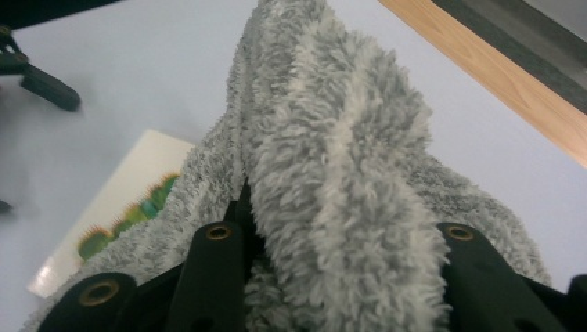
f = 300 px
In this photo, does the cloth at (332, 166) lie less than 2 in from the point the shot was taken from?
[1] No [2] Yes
1

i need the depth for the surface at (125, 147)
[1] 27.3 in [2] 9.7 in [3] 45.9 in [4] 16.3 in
2

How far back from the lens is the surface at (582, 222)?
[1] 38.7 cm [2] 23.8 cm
2

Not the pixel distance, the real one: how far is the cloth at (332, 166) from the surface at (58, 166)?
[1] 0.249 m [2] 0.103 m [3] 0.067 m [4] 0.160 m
1

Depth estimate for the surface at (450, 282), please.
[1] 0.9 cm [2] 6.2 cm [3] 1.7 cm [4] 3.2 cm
2

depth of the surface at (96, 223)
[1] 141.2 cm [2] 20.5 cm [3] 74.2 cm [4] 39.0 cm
2

